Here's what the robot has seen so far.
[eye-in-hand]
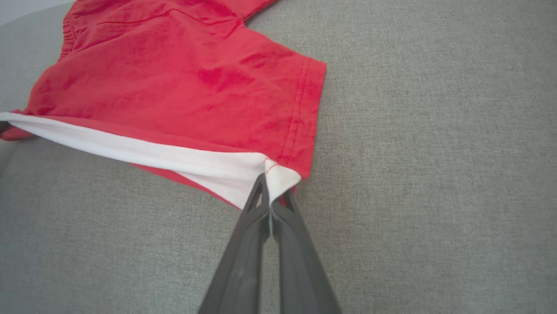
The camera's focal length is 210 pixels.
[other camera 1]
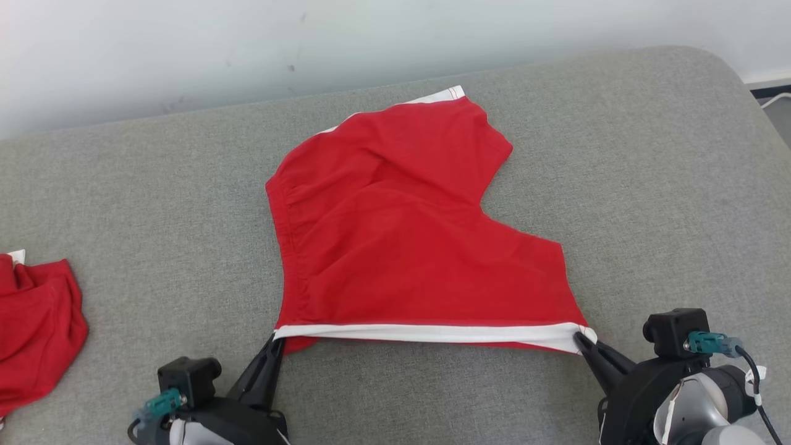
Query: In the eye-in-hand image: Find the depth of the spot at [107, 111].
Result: 0.181 m
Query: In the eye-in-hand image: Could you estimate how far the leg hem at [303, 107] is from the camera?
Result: 0.160 m
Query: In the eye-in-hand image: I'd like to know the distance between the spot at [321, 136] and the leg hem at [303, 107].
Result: 0.026 m
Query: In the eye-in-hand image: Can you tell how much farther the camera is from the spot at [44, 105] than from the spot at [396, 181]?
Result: 0.051 m
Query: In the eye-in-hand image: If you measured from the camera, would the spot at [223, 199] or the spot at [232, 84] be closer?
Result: The spot at [223, 199]
